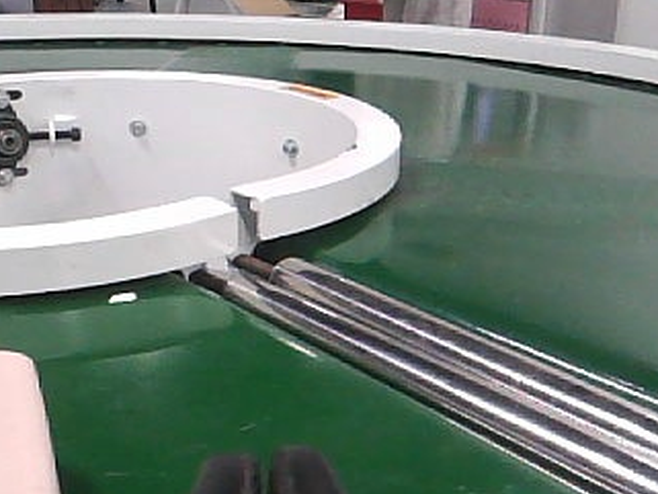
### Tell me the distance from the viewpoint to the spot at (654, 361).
The depth is 587 mm.

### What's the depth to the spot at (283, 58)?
About 1550 mm.

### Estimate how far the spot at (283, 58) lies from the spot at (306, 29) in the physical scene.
Estimated: 151 mm.

